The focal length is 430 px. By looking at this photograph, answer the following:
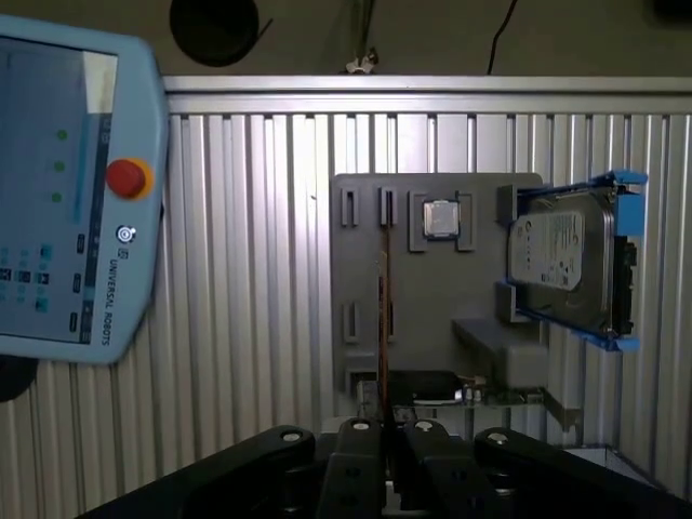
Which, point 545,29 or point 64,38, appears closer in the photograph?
point 64,38

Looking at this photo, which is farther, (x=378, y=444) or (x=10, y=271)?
(x=10, y=271)

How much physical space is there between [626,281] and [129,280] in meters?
0.39

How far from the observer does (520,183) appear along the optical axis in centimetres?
41.4

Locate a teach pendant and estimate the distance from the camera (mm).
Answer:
(66, 217), 379 mm

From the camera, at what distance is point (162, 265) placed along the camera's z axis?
41.3 centimetres

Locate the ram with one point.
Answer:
[382, 303]

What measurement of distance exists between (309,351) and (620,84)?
0.41 m

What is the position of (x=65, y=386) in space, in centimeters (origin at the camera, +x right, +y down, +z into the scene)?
(-27.9, 12.2, 42.0)

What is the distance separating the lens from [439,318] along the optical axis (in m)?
0.42

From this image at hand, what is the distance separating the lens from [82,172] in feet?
1.23

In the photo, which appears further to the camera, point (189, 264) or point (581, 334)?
point (189, 264)

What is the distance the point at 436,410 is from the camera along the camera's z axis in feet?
1.42

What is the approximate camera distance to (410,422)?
0.13 m

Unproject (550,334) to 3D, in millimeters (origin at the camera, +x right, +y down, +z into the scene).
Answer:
(210, 72, 436)

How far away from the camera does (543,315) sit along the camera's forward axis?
356 mm

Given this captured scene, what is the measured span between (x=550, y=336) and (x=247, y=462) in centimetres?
41.4

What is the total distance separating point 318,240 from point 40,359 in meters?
0.30

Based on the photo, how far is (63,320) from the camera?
0.39m
